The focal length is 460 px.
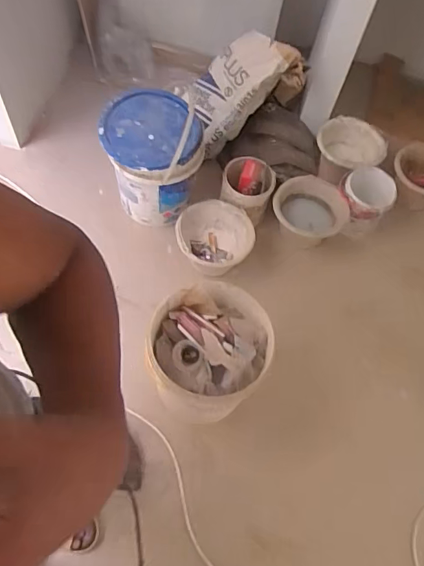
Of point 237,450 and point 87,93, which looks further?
point 87,93

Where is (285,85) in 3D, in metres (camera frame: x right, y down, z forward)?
(0.290, -0.774, 1.825)

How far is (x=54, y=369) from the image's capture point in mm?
372

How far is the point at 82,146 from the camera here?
5.098 ft

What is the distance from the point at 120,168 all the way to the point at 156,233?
281 mm

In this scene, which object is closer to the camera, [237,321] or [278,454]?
[237,321]

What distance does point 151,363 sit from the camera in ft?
3.447

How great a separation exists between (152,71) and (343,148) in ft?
2.532

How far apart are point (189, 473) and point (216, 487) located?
0.083 meters

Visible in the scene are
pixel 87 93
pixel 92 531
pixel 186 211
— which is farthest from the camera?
pixel 87 93

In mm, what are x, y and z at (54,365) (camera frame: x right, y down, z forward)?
(-126, 67, 373)

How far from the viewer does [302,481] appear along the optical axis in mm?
1337

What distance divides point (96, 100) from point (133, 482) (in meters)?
1.311

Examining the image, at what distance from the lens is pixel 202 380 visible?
1.092 m

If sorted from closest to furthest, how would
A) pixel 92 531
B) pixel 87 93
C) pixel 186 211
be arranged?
pixel 92 531 → pixel 186 211 → pixel 87 93

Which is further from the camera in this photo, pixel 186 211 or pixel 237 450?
pixel 186 211

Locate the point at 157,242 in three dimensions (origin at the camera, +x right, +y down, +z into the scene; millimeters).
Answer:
(-184, -138, 1577)

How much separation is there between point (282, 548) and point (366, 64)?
6.056 ft

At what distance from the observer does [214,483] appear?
127.5cm

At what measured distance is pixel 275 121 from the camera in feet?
5.509

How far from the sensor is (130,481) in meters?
1.235

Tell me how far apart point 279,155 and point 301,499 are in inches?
44.98

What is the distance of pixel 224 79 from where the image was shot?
1532 mm
